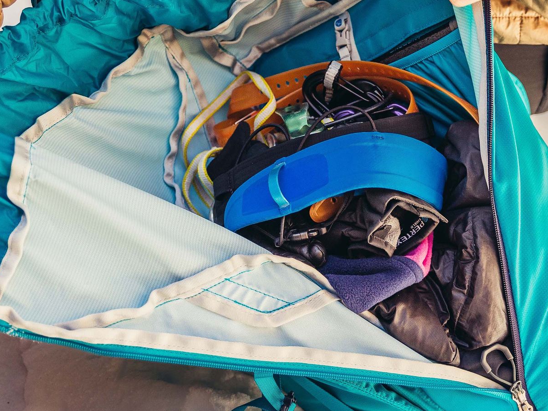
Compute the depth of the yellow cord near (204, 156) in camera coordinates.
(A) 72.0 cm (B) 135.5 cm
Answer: (A) 72.0 cm
